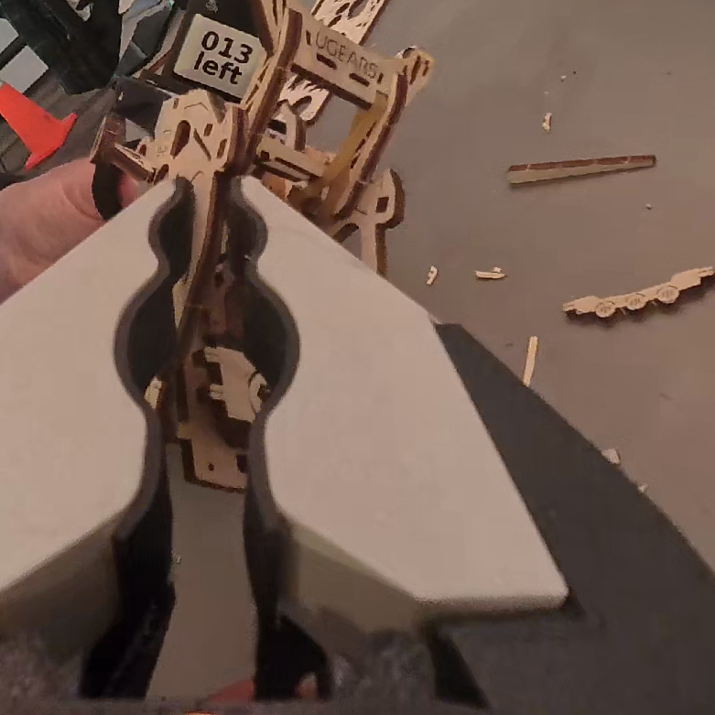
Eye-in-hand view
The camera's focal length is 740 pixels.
* **the spot at pixel (494, 123) range from camera:** 33.5 cm
* **range to the spot at pixel (107, 457):** 7.4 cm
* **distance between the spot at pixel (45, 544) and the spot at pixel (494, 123):** 30.8 cm
* **3D distance between the spot at pixel (232, 707) and the spot at pixel (491, 536):** 3.0 cm
* **distance the spot at pixel (131, 287) to the spot at pixel (73, 405):** 2.3 cm
* **foreground pick, the spot at pixel (491, 536) vs the spot at pixel (232, 707):** The spot at pixel (232, 707)
